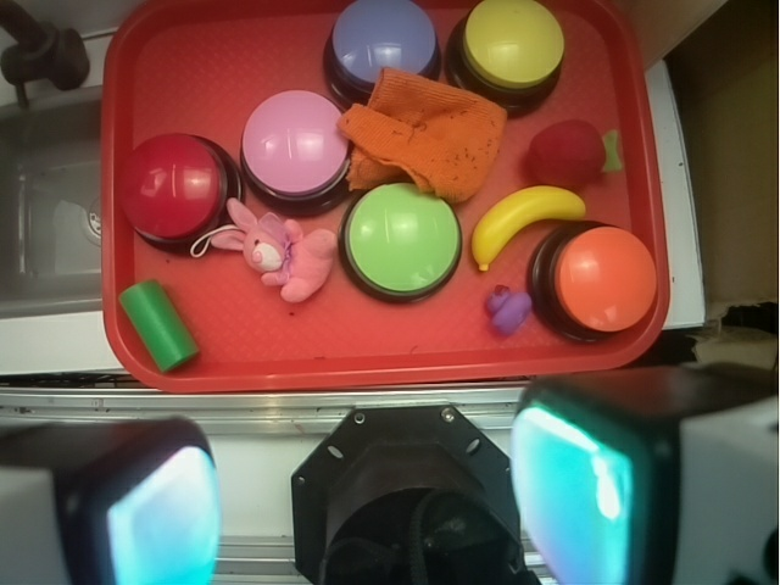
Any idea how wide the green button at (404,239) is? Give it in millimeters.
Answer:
~82 millimeters
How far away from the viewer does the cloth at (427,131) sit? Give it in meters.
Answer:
~0.279 meters
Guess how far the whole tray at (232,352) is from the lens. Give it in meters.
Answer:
~0.286 meters
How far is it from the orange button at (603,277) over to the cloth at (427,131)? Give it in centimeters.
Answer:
~15.5 centimeters
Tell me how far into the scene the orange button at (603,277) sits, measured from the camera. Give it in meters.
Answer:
~0.259 meters
